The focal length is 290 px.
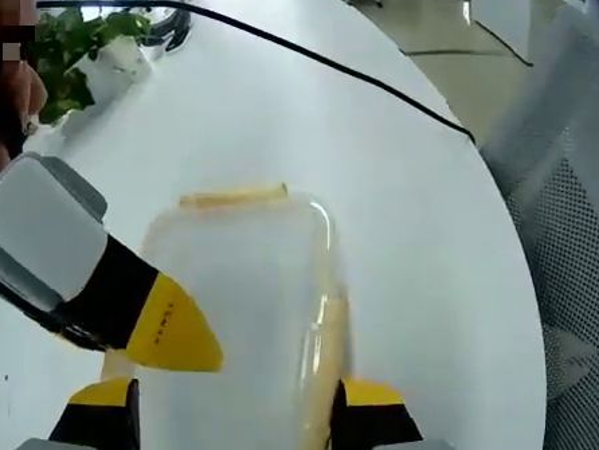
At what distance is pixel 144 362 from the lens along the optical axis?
2.44 inches

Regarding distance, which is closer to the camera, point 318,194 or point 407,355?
point 407,355

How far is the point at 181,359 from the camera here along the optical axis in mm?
73

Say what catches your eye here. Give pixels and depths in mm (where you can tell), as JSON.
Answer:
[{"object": "mesh chair", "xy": [586, 258]}, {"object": "clear plastic container", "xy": [254, 327]}, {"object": "potted plant", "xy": [89, 53], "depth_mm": 355}, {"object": "white table", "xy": [227, 125], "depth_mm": 302}, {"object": "black cable", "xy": [363, 77]}]

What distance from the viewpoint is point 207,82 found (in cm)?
37.8

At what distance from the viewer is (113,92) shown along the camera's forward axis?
1.518 ft

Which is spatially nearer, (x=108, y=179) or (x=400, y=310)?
(x=400, y=310)

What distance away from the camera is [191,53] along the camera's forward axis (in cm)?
48.2

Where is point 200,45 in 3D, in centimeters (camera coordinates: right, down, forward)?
(-18.8, -39.0, 49.3)

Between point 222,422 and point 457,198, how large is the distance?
23.1 centimetres

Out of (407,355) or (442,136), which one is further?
(442,136)

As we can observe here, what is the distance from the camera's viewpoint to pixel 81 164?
1.307 ft

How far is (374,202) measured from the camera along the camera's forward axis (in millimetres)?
209

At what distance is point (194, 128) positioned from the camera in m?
0.321

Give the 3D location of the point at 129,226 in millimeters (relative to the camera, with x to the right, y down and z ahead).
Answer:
(-181, -1, 267)

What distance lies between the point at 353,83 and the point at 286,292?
0.233 meters

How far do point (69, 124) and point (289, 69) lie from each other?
0.683 meters

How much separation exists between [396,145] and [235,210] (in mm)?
150
